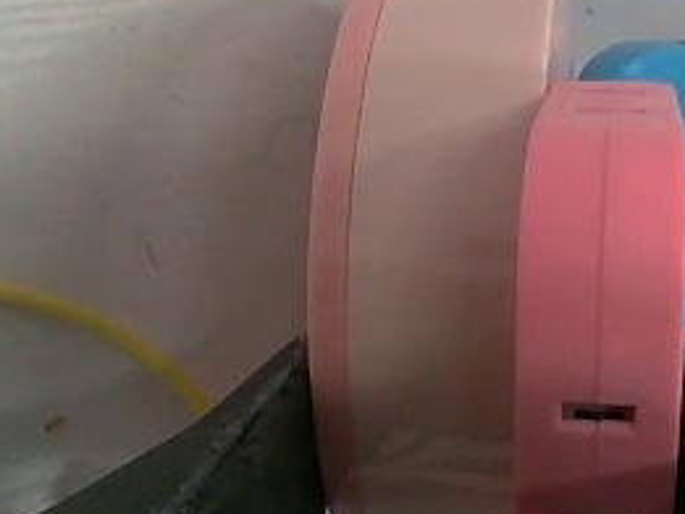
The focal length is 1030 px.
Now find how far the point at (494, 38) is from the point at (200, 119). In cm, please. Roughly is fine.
7 centimeters
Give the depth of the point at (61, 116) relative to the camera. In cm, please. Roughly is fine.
17 centimeters
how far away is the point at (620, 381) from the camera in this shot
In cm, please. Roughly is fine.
11 centimeters
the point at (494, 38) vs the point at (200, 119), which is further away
The point at (200, 119)
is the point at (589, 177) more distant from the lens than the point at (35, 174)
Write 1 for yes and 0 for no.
0
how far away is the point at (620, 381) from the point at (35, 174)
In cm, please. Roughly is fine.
10 centimeters
